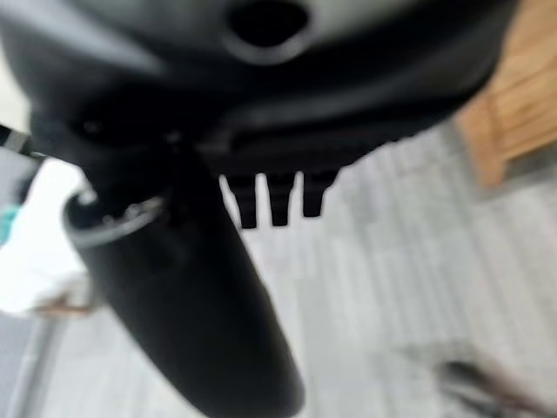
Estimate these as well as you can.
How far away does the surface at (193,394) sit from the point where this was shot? 7.3 centimeters
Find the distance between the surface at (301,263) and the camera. 91.3 centimeters
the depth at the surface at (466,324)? 61.7 centimeters
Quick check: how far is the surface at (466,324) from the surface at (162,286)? 76.5 centimeters
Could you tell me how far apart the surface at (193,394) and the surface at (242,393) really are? 1.4 centimeters
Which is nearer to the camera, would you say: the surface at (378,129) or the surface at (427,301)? The surface at (378,129)
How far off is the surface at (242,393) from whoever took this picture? 7.6 centimeters
